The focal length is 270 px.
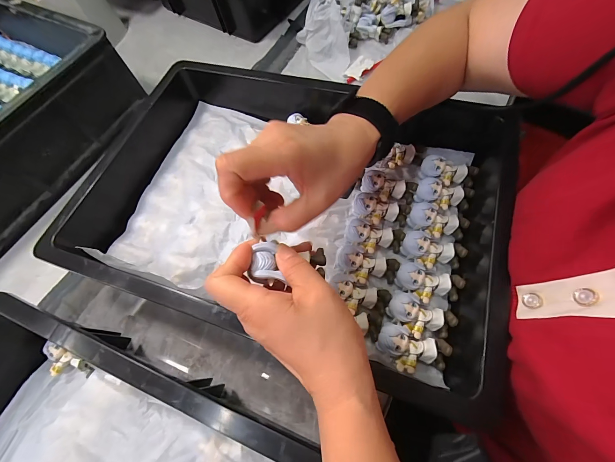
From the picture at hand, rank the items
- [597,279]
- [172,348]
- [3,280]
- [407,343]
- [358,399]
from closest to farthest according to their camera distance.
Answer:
[358,399] → [597,279] → [407,343] → [172,348] → [3,280]

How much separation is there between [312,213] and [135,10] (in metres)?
0.699

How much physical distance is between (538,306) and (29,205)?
61.3cm

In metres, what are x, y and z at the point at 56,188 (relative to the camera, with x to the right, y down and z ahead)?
(-0.378, -0.064, 0.409)

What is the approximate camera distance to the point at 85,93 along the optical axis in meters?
0.399

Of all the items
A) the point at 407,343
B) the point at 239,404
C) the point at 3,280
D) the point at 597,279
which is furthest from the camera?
the point at 3,280

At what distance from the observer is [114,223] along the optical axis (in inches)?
13.87

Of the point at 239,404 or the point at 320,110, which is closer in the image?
the point at 239,404

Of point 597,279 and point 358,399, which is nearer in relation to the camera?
point 358,399

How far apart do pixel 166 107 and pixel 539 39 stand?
1.413 ft

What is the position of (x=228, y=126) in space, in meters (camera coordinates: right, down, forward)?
(-0.118, -0.156, 0.407)

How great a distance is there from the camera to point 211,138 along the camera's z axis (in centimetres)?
40.1

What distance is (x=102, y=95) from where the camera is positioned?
41.9cm

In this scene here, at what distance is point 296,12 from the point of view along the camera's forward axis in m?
0.509

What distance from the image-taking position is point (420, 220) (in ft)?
0.972

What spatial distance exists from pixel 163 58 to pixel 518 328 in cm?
68.1

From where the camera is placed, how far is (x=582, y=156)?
19.4 centimetres

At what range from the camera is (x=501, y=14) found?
22.8 cm

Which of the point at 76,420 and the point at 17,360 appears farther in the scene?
the point at 17,360

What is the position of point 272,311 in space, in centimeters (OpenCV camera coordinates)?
(-2.1, 4.8, 16.2)

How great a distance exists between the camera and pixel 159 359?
1.011 feet

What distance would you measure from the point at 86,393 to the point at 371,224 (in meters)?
0.331

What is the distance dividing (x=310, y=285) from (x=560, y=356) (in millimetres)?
163
